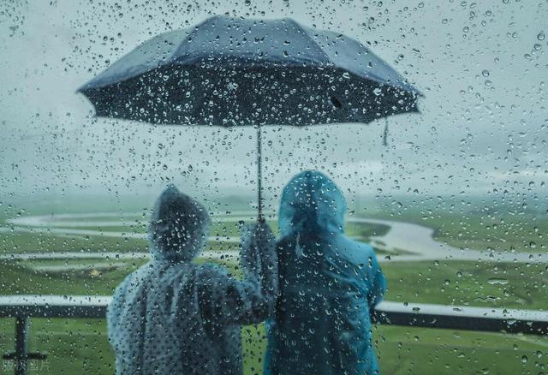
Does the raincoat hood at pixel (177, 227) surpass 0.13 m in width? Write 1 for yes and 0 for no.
1
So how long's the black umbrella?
1.15 m.
